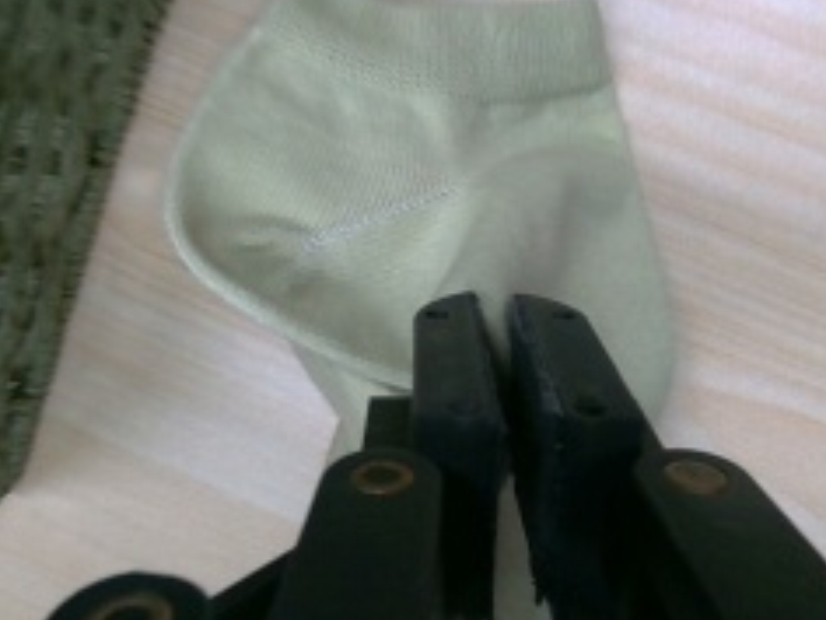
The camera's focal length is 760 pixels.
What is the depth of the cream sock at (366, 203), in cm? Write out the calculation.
Real size ≈ 10.0 cm
Edge pixels: (168, 228), (630, 172)
Apparent size = √((630 − 168)² + (228 − 172)²) = 465 px
Depth = focal length × real size ÷ apparent size = 760 × 10.0 ÷ 465 = 16.3 cm
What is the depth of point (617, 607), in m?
0.078
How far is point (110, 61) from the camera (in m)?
0.153
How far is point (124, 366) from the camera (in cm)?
18.5
